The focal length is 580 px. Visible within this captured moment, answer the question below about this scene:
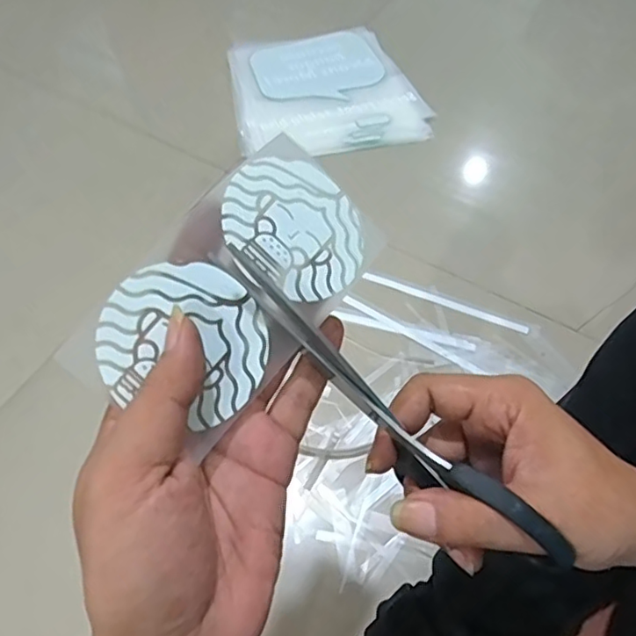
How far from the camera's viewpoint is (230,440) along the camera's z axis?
250 mm

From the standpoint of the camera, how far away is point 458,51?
1156mm

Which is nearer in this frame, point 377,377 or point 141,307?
point 141,307

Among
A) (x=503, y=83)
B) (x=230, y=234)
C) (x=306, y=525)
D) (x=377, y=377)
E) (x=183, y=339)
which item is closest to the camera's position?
(x=183, y=339)

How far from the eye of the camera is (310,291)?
0.838 feet

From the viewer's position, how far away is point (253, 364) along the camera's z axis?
0.815ft

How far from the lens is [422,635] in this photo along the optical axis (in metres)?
0.456

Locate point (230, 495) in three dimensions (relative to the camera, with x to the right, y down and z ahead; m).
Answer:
(-0.036, 0.073, 0.241)

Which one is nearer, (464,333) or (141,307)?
(141,307)

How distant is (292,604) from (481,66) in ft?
3.367

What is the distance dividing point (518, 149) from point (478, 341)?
0.304 meters

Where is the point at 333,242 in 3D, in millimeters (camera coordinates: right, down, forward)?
(7, -34, 267)

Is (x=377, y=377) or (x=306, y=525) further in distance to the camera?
(x=377, y=377)

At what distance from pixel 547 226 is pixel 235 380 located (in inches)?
26.50

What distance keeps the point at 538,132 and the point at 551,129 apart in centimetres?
1.7

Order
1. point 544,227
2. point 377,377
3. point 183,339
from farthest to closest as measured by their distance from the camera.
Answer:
point 544,227, point 377,377, point 183,339

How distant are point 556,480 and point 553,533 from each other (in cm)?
2.5

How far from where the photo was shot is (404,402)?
0.943 feet

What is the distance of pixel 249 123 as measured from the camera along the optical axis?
872 mm

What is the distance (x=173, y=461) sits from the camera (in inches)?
8.38

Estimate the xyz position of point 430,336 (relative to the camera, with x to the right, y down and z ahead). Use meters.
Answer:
(0.136, 0.022, 0.703)

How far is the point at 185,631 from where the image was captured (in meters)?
0.209

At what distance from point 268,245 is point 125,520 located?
0.122 meters
